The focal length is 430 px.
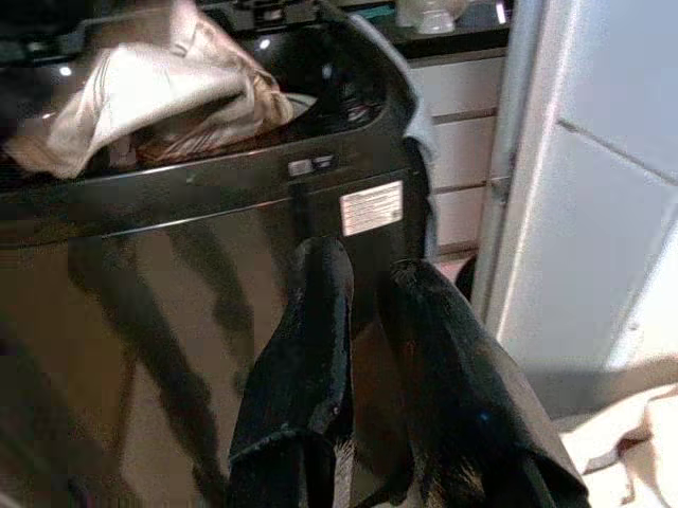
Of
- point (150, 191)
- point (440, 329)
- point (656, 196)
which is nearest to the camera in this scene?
point (440, 329)

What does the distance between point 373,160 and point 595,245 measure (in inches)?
7.47

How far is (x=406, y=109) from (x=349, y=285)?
335mm

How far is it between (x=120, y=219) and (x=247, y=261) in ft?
0.378

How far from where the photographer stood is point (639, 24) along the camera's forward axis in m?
0.232

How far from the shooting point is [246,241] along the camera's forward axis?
1.301 ft

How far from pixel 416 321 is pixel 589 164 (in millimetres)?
275

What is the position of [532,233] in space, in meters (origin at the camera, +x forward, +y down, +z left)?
(0.365, -0.012, -0.170)

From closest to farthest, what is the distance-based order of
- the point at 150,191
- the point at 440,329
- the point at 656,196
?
the point at 440,329, the point at 656,196, the point at 150,191

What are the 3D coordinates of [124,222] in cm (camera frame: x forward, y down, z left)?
(36.6, -2.1, 18.0)

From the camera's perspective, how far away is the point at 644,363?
288 millimetres

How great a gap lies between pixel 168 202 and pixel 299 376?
1.108ft

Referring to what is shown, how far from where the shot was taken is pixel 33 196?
13.56 inches

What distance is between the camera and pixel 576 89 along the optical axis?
0.944 feet

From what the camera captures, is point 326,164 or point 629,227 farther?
point 326,164

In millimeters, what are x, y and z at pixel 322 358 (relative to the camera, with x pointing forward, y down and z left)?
(61, 16, 2)

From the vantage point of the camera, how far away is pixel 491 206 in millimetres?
388

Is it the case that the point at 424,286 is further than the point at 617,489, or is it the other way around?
the point at 617,489

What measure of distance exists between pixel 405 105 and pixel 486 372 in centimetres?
36.0

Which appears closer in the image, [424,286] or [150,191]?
[424,286]

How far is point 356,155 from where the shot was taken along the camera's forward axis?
0.380 m

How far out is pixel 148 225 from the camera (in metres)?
0.371

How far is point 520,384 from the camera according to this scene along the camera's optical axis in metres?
0.062
